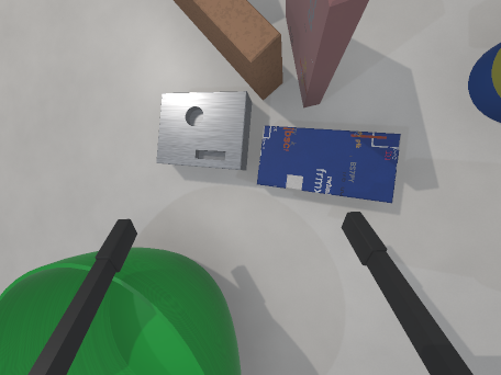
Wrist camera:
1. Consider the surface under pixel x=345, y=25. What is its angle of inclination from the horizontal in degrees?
90°
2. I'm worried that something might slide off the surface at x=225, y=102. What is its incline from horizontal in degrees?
0°
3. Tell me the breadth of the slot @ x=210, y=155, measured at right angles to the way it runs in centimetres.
0.6 cm
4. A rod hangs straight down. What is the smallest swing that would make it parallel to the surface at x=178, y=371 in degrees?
90°
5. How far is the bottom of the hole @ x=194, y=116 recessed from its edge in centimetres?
0.7 cm
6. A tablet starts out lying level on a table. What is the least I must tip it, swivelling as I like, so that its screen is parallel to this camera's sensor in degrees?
11°
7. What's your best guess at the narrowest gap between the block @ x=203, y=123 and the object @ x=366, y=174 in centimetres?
1.1 cm
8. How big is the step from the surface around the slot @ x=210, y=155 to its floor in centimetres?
0.6 cm
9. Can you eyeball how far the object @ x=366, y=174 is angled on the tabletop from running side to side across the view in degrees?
7°
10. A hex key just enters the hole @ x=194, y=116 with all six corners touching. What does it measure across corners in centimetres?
1.5 cm
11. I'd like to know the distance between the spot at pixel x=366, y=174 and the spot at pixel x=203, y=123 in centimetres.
11.3 cm
